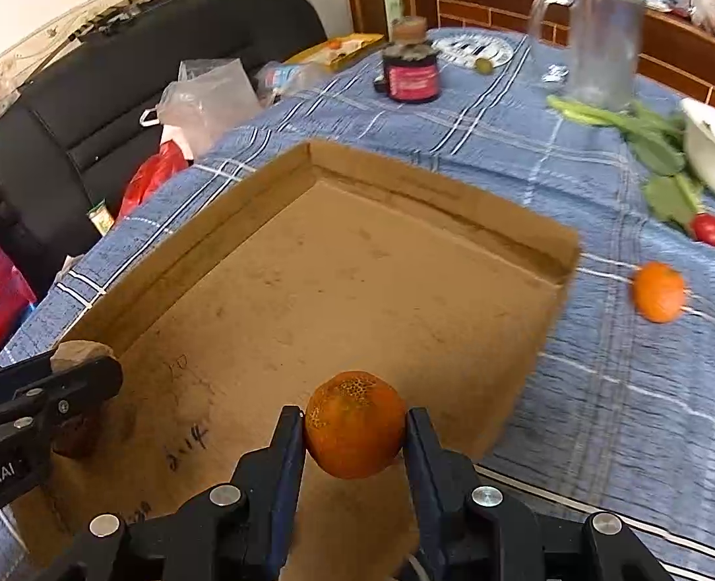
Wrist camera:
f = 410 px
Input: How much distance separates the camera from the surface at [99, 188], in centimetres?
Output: 83.6 centimeters.
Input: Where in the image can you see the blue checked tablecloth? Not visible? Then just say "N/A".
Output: [653, 438]
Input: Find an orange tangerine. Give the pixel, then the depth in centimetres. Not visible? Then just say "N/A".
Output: [355, 423], 10.2 centimeters
